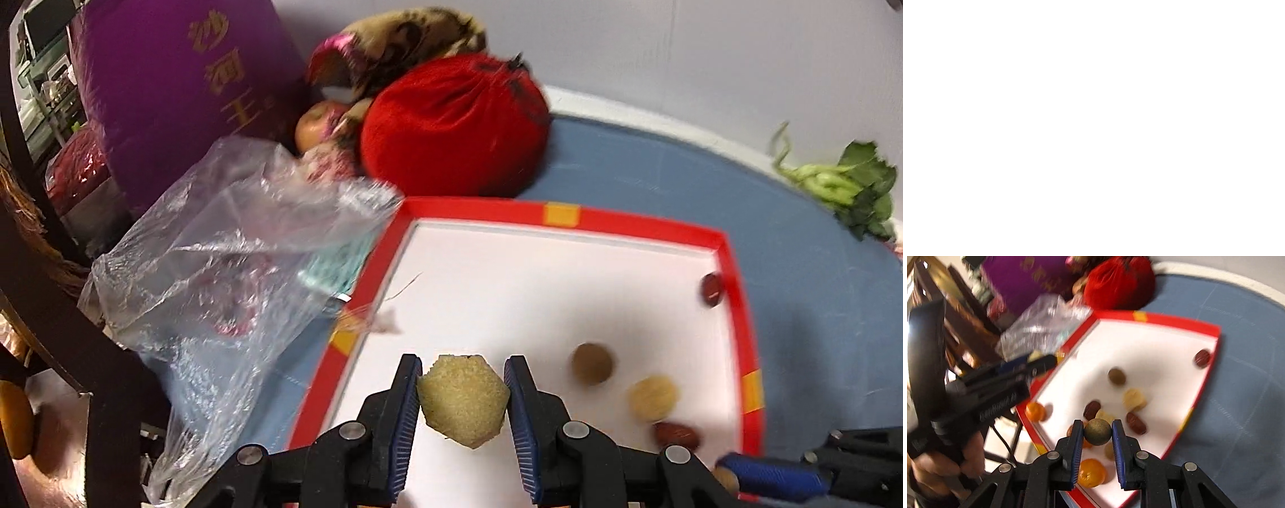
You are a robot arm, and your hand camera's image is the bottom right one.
Along the camera's viewing axis, the orange mandarin at (1091,473) is 5.6 inches out.
To grasp the brown ball at (1117,376), the gripper must open about 0.8 inches.
